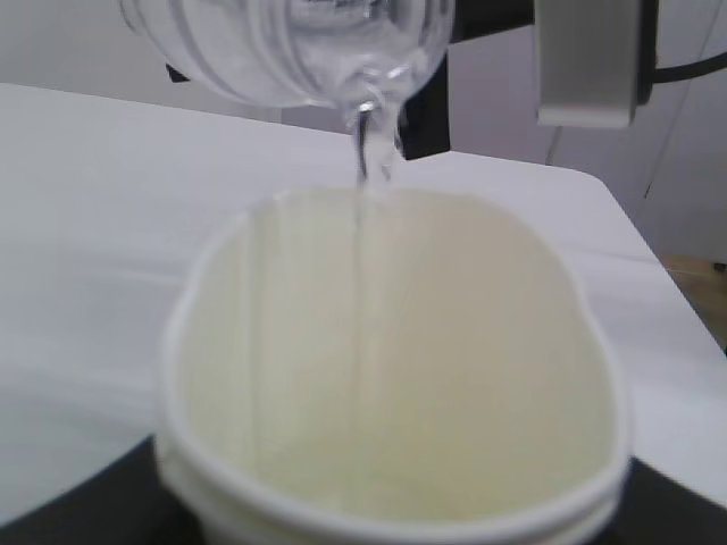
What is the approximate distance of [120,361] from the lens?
233 millimetres

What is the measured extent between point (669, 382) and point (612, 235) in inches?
6.26

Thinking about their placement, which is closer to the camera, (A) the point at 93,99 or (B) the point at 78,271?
(B) the point at 78,271

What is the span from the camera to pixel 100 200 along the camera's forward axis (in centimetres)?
35.5

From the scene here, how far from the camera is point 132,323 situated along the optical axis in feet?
0.839

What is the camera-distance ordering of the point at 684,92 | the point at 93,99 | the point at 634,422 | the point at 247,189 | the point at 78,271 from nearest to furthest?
1. the point at 634,422
2. the point at 78,271
3. the point at 247,189
4. the point at 93,99
5. the point at 684,92

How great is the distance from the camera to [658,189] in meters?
1.395

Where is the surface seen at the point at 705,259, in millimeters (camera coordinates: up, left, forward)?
(-15, -912, 1502)

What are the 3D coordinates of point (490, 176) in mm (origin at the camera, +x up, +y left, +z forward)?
(66, -108, 479)

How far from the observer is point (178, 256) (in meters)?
0.310

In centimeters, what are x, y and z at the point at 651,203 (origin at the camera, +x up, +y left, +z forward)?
(12.6, -72.4, 141.7)

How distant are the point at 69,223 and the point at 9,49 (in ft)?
1.093

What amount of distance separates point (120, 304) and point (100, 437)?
0.266ft

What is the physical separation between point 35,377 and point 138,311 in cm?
5.3

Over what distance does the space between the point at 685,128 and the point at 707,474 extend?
132.1 centimetres

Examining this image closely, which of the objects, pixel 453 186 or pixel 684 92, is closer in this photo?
pixel 453 186

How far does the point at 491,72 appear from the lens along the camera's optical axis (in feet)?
4.014

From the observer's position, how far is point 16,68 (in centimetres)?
55.9

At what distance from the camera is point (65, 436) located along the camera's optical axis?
0.650 ft

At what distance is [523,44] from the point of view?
119.7 centimetres

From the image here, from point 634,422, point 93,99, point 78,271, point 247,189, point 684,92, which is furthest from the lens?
point 684,92

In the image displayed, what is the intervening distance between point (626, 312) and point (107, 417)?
0.264 m

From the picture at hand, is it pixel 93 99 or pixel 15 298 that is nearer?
pixel 15 298
